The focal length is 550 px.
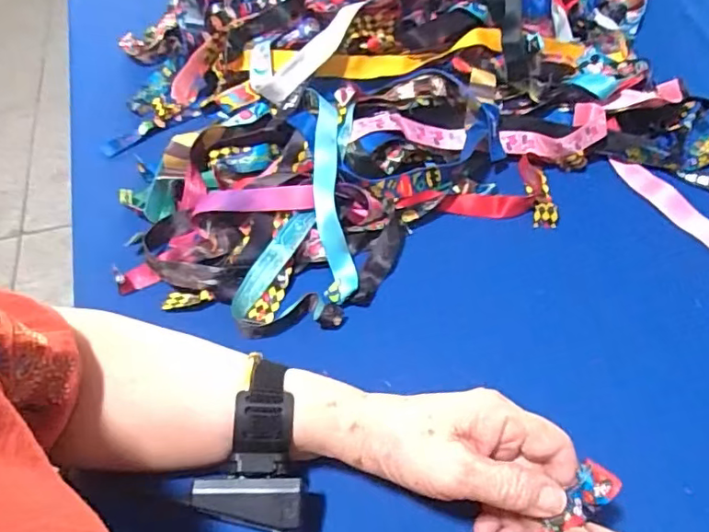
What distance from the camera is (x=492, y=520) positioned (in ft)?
1.118

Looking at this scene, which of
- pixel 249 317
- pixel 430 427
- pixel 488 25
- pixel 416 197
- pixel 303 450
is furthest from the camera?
pixel 488 25

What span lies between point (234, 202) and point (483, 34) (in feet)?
0.993

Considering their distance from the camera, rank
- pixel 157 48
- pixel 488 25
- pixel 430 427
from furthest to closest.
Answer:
pixel 157 48 → pixel 488 25 → pixel 430 427

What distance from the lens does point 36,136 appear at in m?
1.896

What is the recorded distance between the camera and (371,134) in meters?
0.507

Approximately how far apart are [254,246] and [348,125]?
5.67 inches

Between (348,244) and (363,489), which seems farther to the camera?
(348,244)

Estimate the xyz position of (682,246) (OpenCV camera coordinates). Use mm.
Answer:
(296, -18, 495)

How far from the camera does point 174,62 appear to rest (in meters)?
0.651

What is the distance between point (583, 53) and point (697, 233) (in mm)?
229

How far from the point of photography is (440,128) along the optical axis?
543 mm

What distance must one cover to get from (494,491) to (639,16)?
2.140 ft

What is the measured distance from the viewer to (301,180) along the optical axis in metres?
0.490

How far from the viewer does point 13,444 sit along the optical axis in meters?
0.236

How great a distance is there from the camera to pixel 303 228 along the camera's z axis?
472mm

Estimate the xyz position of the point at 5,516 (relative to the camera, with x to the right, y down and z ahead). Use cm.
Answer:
(-12.9, 9.3, 20.3)

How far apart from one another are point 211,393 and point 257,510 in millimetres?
79

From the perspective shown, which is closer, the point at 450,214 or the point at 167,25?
the point at 450,214

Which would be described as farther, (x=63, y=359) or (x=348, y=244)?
(x=348, y=244)

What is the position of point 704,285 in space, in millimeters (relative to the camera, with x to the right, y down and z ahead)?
(303, 17, 472)

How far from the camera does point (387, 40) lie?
0.555m

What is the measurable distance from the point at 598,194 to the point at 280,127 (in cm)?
30.7
